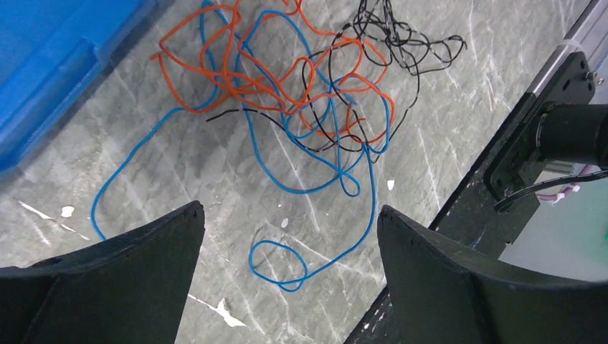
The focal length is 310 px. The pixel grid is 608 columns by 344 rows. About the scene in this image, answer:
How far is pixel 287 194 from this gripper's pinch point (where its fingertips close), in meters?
0.094

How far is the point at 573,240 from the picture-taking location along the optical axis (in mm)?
444

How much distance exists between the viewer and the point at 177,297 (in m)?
0.116

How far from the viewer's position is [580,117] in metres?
0.307

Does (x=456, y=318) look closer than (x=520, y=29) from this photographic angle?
Yes

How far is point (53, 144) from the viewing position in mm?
175

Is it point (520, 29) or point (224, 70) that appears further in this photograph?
point (520, 29)

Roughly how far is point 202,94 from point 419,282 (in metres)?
0.172

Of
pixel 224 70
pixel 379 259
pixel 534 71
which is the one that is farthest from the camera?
pixel 534 71

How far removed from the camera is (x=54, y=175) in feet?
0.585

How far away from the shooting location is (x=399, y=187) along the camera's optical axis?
0.952 ft

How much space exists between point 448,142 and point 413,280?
0.795 feet

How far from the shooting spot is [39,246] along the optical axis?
182 millimetres

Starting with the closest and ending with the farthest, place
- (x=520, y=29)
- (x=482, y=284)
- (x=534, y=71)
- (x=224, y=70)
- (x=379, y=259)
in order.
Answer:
(x=482, y=284)
(x=224, y=70)
(x=379, y=259)
(x=520, y=29)
(x=534, y=71)

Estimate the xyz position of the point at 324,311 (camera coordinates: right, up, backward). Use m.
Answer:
(0.019, -0.125, -0.280)

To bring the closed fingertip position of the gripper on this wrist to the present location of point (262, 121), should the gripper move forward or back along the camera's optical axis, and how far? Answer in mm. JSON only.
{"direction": "forward", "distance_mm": 75}

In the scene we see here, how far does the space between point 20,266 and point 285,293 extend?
177 mm

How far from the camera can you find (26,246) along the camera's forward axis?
0.587 feet

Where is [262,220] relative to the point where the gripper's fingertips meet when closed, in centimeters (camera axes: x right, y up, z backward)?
(-2.6, -1.8, -8.9)

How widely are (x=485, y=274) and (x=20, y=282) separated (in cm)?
9.1

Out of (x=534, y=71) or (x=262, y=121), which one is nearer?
(x=262, y=121)

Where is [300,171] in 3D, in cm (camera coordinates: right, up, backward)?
(-0.3, 0.2, -24.4)

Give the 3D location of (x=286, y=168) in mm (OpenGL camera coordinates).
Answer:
(-13, 4, -239)

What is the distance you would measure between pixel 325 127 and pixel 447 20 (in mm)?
156

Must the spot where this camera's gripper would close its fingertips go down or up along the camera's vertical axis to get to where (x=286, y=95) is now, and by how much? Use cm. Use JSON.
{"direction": "up", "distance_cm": 7.5}

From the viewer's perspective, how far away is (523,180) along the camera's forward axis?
0.351m

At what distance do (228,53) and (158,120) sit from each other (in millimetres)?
63
